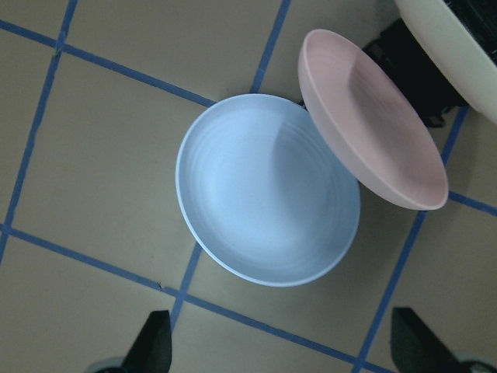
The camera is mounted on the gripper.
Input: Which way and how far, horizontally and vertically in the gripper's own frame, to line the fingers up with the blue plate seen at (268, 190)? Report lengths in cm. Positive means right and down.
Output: [0.6, -2.6]
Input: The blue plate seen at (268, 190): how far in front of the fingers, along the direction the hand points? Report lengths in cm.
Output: 25.5
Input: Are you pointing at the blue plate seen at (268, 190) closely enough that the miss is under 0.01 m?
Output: no
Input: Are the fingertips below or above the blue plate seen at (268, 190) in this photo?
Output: below
